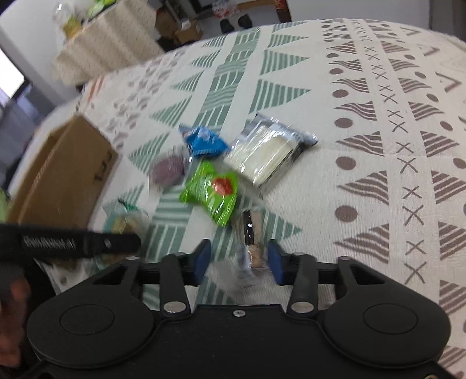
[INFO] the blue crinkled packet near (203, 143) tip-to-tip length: 4.4 cm
